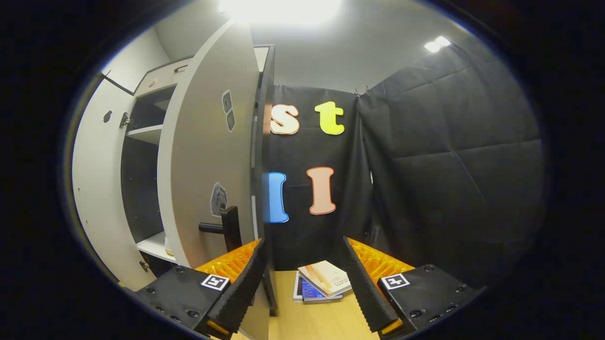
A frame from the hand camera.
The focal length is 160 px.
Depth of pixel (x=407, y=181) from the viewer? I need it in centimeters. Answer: 60.4cm
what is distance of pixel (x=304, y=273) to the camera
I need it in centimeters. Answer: 57.8cm
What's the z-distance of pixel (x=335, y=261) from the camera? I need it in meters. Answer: 0.820m
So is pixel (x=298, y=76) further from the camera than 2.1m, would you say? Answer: no
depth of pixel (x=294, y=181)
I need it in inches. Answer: 32.4in
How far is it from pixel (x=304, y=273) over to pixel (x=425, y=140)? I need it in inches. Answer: 32.8in
